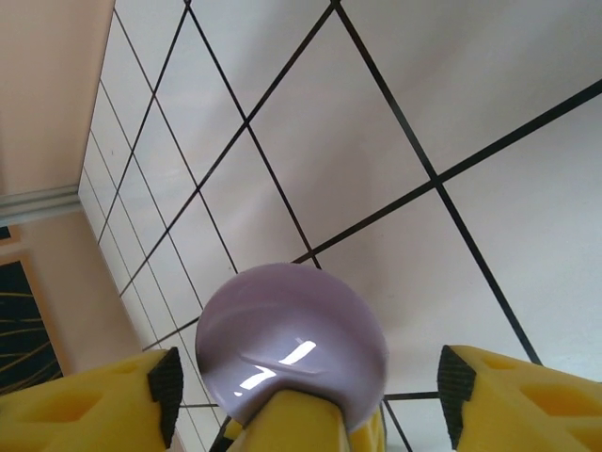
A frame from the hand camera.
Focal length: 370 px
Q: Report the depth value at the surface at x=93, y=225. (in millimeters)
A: About 636 mm from the camera.
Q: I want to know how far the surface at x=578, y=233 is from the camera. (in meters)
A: Somewhere near 0.133 m.
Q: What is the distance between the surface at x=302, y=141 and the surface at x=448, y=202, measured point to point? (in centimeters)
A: About 9.4 cm apart.
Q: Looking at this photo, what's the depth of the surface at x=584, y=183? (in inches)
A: Looks like 5.0 in.
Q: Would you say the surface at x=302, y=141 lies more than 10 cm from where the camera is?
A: Yes
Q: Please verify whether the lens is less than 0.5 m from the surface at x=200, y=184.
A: Yes
